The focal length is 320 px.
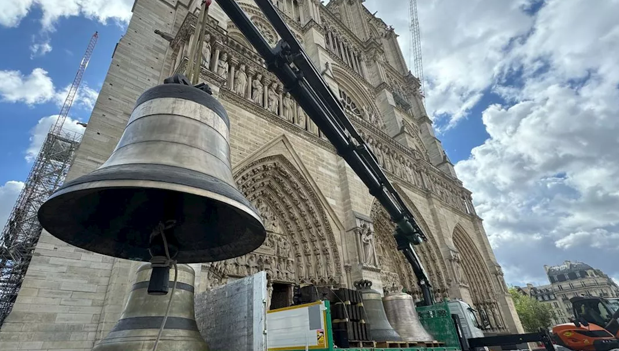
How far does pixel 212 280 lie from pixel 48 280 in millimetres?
3028

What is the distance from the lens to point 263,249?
9020 millimetres

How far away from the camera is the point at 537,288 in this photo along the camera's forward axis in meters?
72.0

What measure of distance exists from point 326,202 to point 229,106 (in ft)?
14.2

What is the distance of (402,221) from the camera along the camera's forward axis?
8459 millimetres

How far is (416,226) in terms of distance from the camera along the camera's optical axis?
9168 millimetres

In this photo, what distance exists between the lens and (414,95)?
26.5 metres

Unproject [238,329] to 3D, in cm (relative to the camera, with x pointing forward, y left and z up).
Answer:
(267, 60, -130)

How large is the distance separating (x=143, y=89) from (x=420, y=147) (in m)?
17.9

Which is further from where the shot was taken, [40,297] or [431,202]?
[431,202]

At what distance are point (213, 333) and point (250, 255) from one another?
18.5 feet

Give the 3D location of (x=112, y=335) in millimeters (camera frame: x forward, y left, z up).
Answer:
(2341, 1501, -1211)

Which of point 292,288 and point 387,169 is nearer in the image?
point 292,288

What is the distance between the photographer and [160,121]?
2.03 metres

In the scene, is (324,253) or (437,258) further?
(437,258)

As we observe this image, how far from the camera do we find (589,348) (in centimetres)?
1257

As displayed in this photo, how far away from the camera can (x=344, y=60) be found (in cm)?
2165

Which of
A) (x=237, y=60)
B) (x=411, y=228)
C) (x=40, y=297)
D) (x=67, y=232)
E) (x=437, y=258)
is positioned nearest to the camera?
(x=67, y=232)

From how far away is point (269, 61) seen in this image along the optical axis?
18.2ft

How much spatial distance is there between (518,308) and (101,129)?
134ft

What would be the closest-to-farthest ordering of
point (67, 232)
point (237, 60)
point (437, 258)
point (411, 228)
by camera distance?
point (67, 232)
point (411, 228)
point (237, 60)
point (437, 258)

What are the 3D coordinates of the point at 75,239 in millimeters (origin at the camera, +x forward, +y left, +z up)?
(2014, 1549, -421)

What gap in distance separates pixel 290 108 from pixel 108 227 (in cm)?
1014
